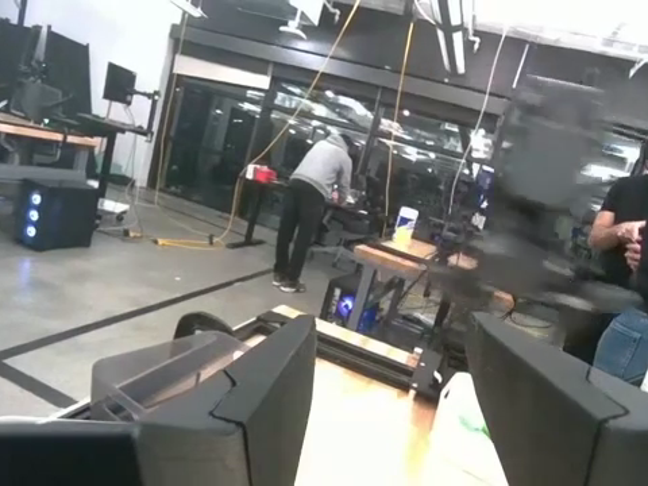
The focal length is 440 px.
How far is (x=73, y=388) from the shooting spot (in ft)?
6.06

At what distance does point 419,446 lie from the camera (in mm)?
608

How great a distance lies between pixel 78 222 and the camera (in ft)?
10.98

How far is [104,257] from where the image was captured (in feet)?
11.05

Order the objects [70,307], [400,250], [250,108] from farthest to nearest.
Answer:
1. [250,108]
2. [70,307]
3. [400,250]

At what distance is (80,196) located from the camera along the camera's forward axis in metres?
3.31

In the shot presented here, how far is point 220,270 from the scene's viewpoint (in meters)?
3.77

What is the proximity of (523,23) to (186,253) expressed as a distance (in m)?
3.82

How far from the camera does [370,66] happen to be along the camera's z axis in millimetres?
4722

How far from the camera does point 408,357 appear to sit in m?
0.89

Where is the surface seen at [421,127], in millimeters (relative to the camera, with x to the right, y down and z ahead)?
(1045, -1229, 4599)

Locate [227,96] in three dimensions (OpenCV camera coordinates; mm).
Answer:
(-1105, -1691, 5146)

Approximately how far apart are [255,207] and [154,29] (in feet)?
7.80

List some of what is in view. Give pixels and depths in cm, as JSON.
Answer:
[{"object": "table", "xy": [369, 421], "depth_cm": 64.0}]

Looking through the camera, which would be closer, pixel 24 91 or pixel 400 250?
pixel 400 250

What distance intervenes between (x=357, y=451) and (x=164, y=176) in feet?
17.34

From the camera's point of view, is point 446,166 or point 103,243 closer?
point 103,243

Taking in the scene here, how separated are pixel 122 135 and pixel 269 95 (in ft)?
5.31
